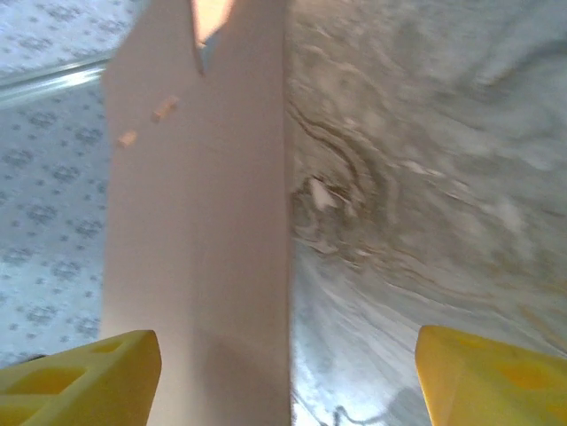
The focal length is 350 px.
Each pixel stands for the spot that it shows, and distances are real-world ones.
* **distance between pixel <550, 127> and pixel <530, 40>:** 17 mm
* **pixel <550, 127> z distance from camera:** 68 mm
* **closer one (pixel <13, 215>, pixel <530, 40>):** pixel <530, 40>
